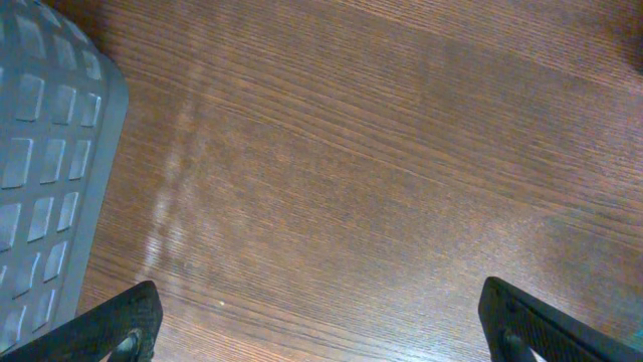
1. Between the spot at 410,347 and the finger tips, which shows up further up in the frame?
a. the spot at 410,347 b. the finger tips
b.
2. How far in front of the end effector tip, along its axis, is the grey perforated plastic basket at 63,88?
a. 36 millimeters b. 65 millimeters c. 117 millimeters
c.
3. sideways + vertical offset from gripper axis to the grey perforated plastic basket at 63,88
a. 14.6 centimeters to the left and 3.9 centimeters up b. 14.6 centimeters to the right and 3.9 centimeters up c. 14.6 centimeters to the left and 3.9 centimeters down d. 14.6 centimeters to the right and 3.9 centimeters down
a.
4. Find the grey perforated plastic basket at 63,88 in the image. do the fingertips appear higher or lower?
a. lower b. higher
a.
